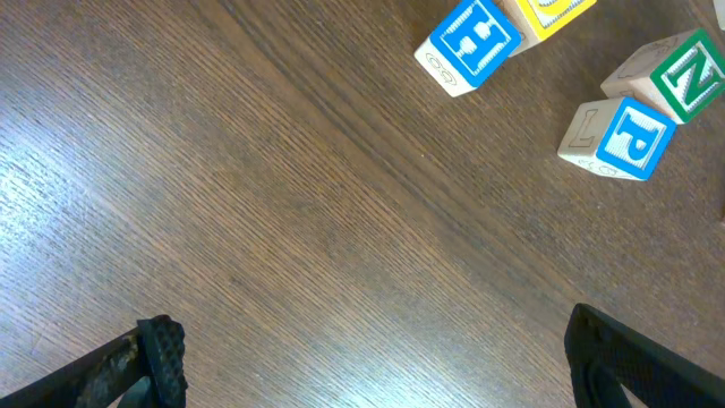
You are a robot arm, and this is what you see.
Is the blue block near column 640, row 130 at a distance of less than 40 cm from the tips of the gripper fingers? yes
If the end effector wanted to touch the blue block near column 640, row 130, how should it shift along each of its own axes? right: 12.7 cm, then up: 2.9 cm, then forward: 9.4 cm
